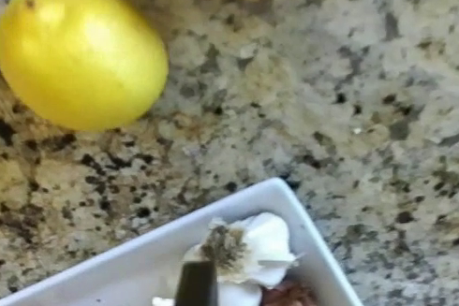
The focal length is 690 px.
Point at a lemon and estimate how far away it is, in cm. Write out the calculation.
Location: (81, 51)
Endpoints: (10, 2), (147, 109)
Size in pixels = √((147 - 10)² + (109 - 2)²) = 174 px
Real size ≈ 6.7 cm
Distance from the camera = focal length × real size / size in pixels = 690 × 6.7 / 174 = 26.6 cm
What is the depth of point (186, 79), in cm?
33.4
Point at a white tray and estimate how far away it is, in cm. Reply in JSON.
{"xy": [89, 302], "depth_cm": 39.8}
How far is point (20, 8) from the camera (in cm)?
26.3
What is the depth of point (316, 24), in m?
0.32
